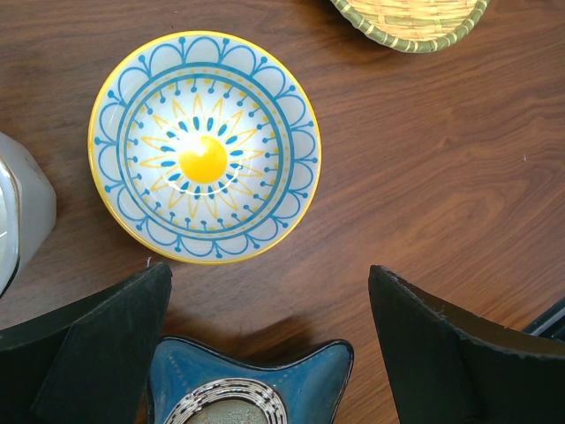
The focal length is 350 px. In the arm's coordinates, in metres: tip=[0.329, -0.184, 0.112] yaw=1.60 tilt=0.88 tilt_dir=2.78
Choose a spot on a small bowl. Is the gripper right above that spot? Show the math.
Small bowl: pixel (205, 149)
Spot straight below the gripper: (237, 255)
Offset right in the picture: about -0.009 m
Offset up in the picture: about 0.061 m
Picture right, in the arm's axes = (cos(yaw), sin(yaw)) = (cos(1.60), sin(1.60)) = (-0.029, 1.000)
Picture up, in the arm's axes = (-sin(yaw), cos(yaw)) = (-1.000, -0.029)
Move = offset right * picture right + offset up * picture up = -0.009 * (-0.029, 1.000) + 0.061 * (-1.000, -0.029) = (-0.061, -0.011) m
New position = tip + move = (0.329, -0.184) + (-0.061, -0.011) = (0.268, -0.195) m
Length of the move = sqrt((-0.061)^2 + (-0.011)^2) = 0.062 m
Lined up (within 0.02 m)? 0.062 >= 0.02, so no
